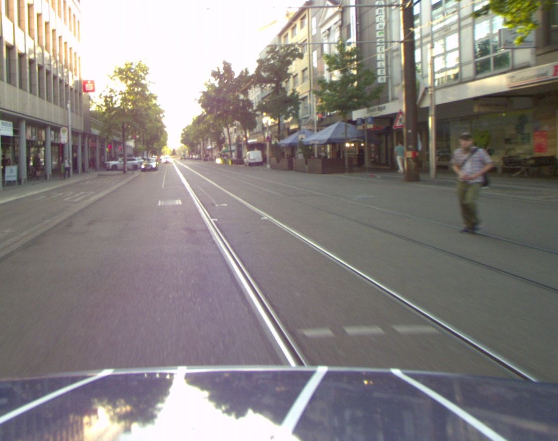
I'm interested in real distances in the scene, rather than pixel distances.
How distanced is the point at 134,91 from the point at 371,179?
24.9 m

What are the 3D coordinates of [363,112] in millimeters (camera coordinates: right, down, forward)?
(4983, -6836, 27278)

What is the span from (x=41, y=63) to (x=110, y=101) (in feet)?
44.6

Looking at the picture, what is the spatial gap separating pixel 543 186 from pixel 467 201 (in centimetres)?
951

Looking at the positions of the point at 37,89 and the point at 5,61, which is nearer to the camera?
the point at 5,61

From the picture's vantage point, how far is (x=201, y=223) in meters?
9.93

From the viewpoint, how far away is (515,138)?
2174cm

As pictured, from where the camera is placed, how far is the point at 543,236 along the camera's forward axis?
345 inches

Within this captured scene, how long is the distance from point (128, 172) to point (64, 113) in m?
11.3

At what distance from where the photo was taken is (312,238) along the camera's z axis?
27.6 ft

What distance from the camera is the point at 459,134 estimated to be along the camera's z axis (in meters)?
25.2

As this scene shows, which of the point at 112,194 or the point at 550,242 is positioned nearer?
the point at 550,242

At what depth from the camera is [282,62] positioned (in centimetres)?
3752

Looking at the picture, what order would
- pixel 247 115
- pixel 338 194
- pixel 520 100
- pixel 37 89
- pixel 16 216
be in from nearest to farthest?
1. pixel 16 216
2. pixel 338 194
3. pixel 520 100
4. pixel 37 89
5. pixel 247 115

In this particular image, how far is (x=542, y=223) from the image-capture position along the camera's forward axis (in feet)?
33.0

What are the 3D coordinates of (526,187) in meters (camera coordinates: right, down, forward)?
(7.90, -1.27, 16.18)

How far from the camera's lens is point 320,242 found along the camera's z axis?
8115 mm

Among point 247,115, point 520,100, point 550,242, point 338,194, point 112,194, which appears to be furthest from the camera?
point 247,115

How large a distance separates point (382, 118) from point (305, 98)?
1928cm

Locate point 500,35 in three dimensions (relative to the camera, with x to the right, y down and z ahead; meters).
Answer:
(8.46, -7.44, 18.06)

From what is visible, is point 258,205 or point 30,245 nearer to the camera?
point 30,245

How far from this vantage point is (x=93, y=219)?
10.7 metres

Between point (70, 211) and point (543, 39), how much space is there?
1894 cm
